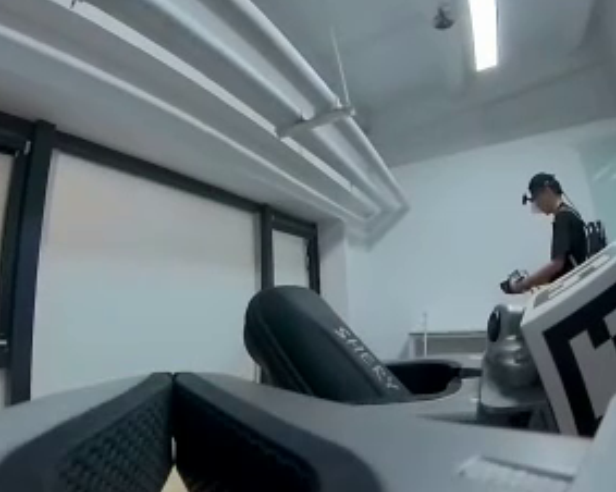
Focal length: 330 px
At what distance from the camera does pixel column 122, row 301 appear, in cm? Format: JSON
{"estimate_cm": 130.0}

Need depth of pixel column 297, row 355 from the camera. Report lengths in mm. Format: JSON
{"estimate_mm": 196}

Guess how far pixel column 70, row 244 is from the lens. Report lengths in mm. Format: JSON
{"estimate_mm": 1078}

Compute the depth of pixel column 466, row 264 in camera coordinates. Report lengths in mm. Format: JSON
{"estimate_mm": 3544}

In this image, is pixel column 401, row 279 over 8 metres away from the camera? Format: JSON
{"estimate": false}

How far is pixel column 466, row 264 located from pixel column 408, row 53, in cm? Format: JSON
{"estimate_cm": 214.1}

